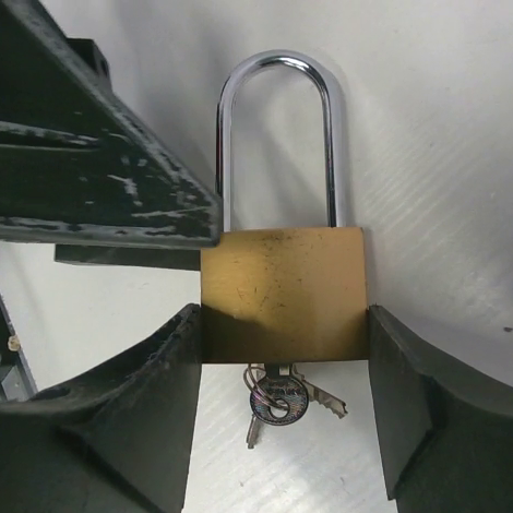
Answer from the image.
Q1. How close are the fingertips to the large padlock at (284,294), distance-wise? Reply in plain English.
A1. That's about 1.0 cm.

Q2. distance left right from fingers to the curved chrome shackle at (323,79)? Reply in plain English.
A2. Around 1.4 cm right.

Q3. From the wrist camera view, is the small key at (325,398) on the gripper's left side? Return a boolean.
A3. false

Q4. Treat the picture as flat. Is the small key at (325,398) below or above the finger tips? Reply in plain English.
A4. The small key at (325,398) appears below the finger tips in the picture.

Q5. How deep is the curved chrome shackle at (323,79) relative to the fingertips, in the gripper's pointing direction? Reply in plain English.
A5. The curved chrome shackle at (323,79) is 7.9 cm ahead.

